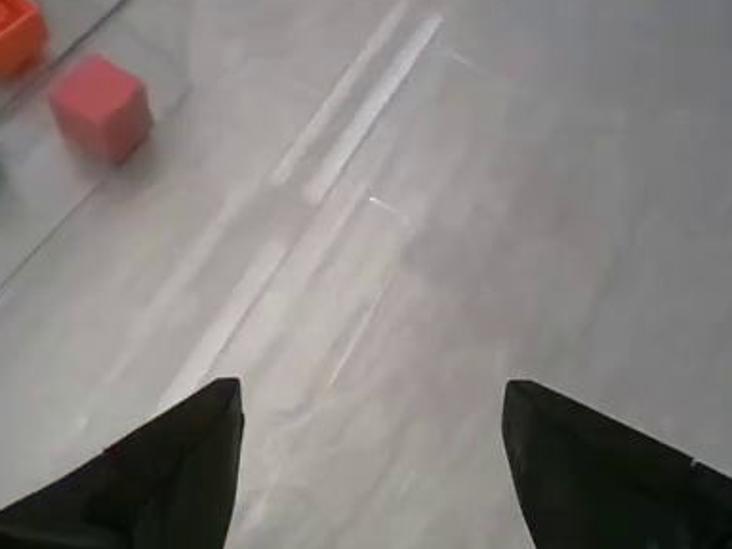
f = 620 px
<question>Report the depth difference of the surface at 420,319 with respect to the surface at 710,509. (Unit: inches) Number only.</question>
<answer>8.2</answer>
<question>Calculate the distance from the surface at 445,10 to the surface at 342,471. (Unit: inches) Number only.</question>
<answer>10.3</answer>
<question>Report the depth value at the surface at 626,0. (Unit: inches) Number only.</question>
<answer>15.3</answer>
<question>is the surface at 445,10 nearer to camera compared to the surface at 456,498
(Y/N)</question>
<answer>N</answer>
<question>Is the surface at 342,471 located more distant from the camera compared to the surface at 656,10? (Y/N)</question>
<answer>N</answer>
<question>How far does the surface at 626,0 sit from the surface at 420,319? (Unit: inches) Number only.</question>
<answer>9.8</answer>
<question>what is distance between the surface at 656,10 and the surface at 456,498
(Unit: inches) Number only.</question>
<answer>12.4</answer>
